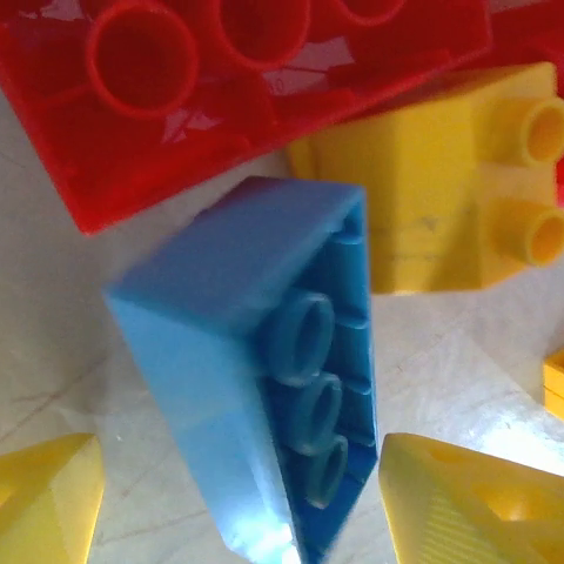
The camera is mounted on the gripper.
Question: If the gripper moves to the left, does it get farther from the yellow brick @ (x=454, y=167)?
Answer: yes

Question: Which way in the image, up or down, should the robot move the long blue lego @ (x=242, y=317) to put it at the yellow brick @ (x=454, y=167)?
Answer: up

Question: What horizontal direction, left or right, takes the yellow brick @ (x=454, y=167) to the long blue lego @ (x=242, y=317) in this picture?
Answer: left

